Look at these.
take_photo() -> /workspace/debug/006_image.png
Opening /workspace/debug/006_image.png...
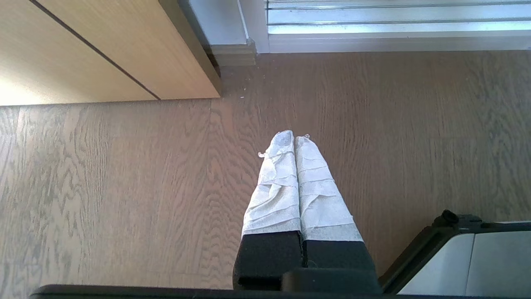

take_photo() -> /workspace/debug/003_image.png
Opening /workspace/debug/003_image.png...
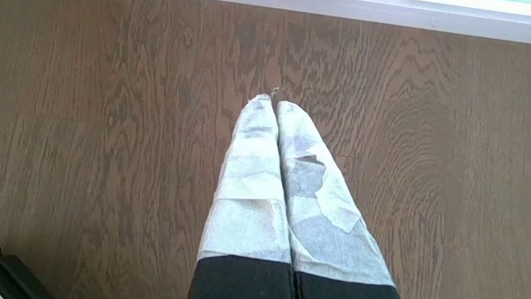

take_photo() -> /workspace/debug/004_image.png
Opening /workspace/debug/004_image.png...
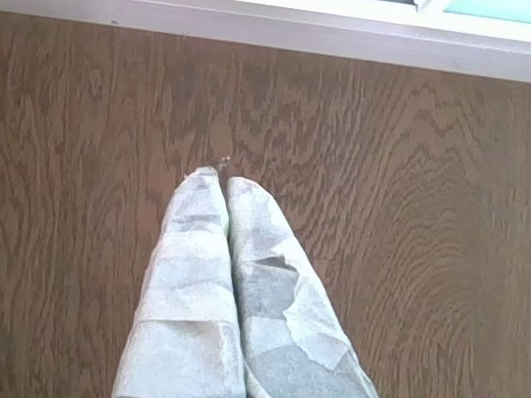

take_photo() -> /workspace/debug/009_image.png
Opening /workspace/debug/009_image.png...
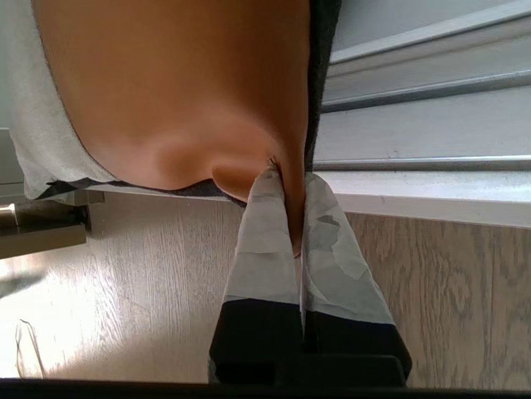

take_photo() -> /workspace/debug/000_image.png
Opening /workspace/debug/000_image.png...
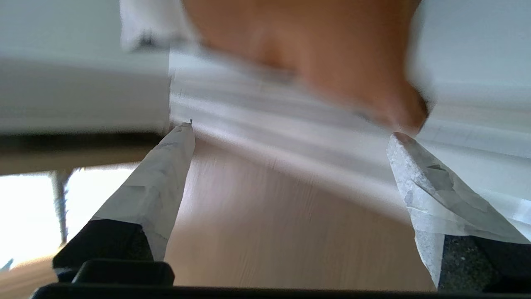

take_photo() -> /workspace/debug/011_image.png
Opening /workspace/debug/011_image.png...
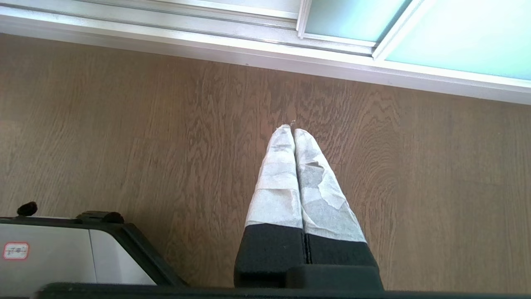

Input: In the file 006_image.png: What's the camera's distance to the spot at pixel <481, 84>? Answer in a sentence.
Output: From the lens, the spot at pixel <481, 84> is about 26.0in away.
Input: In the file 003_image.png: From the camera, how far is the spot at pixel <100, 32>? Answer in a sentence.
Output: The camera is separated from the spot at pixel <100, 32> by 25.9in.
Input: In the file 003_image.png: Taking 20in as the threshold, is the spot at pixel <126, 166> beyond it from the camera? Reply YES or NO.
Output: YES.
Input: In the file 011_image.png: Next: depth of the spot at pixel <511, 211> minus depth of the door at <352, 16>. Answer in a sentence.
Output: Measured from the camera, the spot at pixel <511, 211> sits behind the door at <352, 16> by 5.2in.
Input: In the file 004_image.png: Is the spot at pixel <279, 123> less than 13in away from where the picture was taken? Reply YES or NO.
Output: NO.
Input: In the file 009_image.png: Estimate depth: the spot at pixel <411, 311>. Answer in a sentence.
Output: Looking through the camera, the spot at pixel <411, 311> is about 12.2in away.
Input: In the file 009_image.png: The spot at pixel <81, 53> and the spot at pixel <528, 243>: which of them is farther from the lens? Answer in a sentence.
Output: Of the spot at pixel <81, 53> and the spot at pixel <528, 243>, the more remote from the camera is the spot at pixel <528, 243>.
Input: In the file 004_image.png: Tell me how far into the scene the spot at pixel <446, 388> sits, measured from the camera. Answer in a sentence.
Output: The camera sees the spot at pixel <446, 388> at a depth of 26.7in.
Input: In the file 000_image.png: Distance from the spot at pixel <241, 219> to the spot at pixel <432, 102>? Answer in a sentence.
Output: The distance separating the spot at pixel <432, 102> and the spot at pixel <241, 219> is roughly 16.1in.
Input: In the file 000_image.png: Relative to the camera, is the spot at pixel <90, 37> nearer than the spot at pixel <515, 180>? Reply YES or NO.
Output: NO.
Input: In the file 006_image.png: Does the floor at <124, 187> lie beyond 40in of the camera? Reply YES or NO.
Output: NO.
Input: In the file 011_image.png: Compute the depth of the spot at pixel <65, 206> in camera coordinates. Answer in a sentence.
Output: The spot at pixel <65, 206> has a depth from the camera of 24.3in.
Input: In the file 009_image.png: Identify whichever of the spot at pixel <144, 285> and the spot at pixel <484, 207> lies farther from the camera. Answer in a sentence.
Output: When the spot at pixel <144, 285> and the spot at pixel <484, 207> are compared by camera distance, the farther is the spot at pixel <144, 285>.
